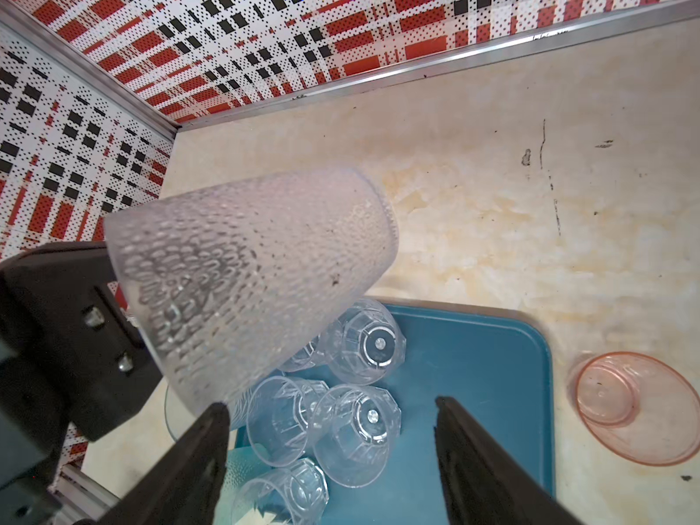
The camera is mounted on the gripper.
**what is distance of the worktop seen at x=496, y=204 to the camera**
Approximately 15 inches.

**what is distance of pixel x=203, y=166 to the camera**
Approximately 25 inches.

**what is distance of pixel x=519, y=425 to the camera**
Approximately 13 inches.

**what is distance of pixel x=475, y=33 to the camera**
Approximately 18 inches.

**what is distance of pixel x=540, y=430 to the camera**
Approximately 12 inches.

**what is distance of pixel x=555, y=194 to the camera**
Approximately 15 inches.

